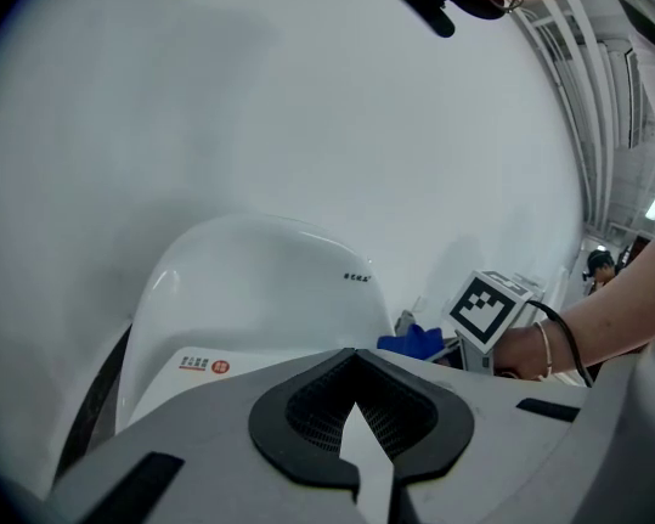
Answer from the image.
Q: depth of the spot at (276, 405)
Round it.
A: approximately 6 cm
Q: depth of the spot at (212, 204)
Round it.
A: approximately 48 cm
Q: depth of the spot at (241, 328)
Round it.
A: approximately 26 cm
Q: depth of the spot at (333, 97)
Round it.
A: approximately 44 cm
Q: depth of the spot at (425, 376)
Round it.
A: approximately 7 cm
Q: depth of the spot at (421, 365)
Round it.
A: approximately 8 cm
